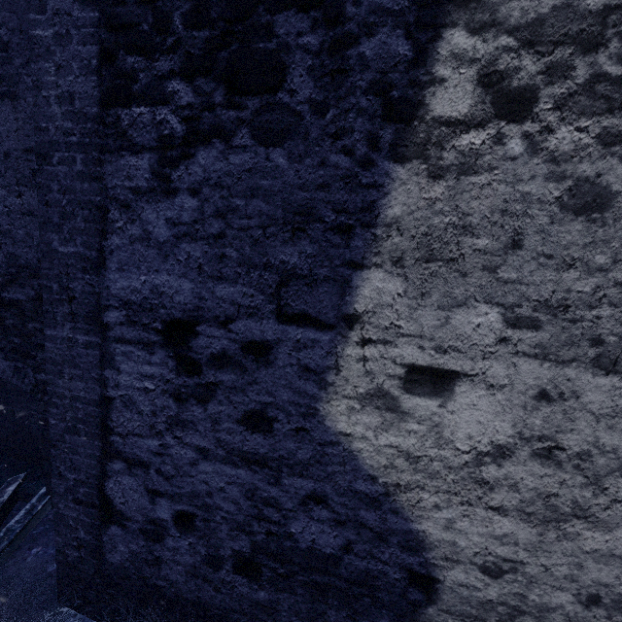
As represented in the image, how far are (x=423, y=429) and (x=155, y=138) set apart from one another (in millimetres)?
2058

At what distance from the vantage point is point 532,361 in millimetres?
1444

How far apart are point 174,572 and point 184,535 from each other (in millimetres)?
314

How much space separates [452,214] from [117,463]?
2.46 meters

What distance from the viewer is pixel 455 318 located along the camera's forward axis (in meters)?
1.48

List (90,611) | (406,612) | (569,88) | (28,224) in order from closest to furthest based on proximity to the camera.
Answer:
1. (569,88)
2. (406,612)
3. (90,611)
4. (28,224)

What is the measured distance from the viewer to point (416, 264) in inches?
58.3

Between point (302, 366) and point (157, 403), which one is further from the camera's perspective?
point (157, 403)

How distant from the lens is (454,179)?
1394mm

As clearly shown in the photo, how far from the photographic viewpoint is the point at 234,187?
1.60 meters

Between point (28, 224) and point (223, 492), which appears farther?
point (28, 224)

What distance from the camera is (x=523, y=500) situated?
61.0 inches

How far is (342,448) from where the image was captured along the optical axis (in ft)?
5.57

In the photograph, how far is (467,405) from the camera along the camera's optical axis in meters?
1.53

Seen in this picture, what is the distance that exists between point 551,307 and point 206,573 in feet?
8.34

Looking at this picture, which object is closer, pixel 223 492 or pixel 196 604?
pixel 223 492

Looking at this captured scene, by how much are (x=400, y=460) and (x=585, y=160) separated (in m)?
1.60

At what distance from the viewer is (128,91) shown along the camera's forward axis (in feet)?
5.34

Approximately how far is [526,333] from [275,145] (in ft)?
4.87

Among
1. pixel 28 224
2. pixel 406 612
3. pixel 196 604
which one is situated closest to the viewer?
pixel 406 612

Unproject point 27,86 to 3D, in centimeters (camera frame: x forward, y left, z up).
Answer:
(251, 229, 181)

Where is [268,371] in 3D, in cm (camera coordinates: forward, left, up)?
(172, 23, -34)

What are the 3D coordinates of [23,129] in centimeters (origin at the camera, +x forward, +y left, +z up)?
(259, 239, 151)
